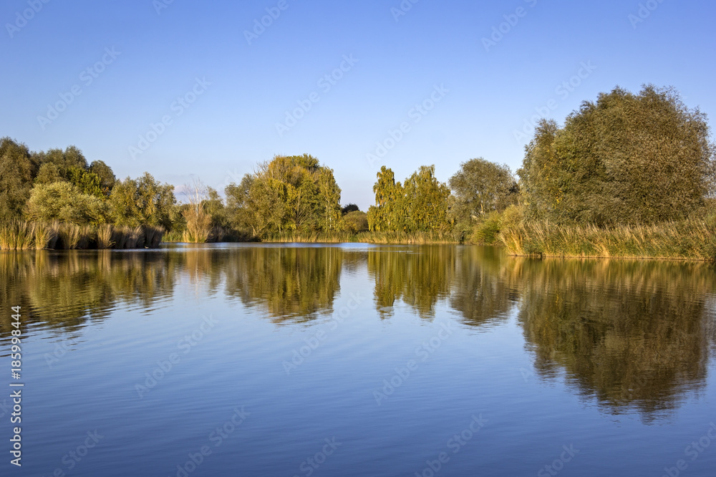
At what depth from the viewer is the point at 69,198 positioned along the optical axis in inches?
1793

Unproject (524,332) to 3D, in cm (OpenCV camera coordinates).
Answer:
(319, 180, 1094)

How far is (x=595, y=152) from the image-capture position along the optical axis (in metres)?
40.3

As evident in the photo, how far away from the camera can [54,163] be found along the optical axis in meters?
67.7

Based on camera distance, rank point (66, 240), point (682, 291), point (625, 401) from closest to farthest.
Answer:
point (625, 401) → point (682, 291) → point (66, 240)

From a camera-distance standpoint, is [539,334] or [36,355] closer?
[36,355]

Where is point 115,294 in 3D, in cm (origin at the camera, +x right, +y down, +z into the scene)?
(-681, 156, 1603)

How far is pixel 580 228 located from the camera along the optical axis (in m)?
39.3

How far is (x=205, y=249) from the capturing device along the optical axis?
49750 mm

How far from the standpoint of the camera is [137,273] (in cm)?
2253

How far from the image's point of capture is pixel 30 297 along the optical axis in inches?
569

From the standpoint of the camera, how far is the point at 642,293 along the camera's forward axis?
17297 millimetres

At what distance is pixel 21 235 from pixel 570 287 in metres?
37.6

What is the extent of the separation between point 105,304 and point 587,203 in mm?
33834

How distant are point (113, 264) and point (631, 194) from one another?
102 ft

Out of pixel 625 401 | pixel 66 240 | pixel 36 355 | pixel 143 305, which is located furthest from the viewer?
pixel 66 240

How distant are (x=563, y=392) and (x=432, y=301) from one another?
8.61 m

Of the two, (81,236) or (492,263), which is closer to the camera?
(492,263)

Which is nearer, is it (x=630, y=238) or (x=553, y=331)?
(x=553, y=331)

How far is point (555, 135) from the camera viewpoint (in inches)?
1758

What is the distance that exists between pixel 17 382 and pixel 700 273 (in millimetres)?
25735

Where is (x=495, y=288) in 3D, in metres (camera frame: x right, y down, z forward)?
(4.49, 1.65, 18.69)

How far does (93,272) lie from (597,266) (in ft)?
80.2
